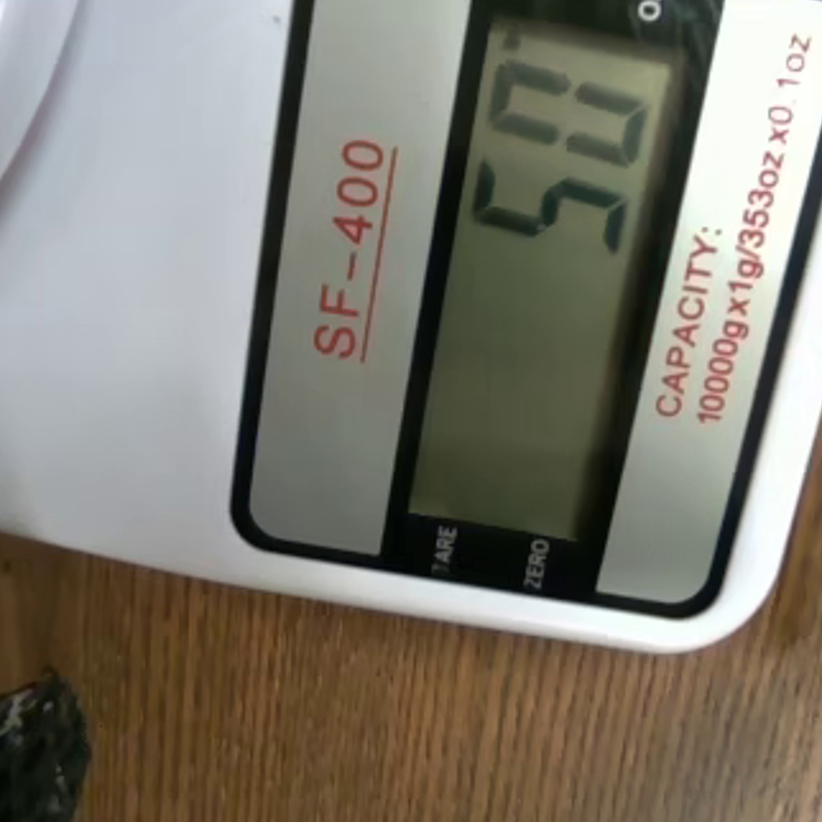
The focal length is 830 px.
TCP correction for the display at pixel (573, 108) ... 1.0 cm right / 6.6 cm up
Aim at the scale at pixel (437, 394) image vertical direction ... up
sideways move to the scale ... 0.4 cm left
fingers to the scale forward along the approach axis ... 1.2 cm
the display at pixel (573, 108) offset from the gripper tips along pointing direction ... 2.0 cm
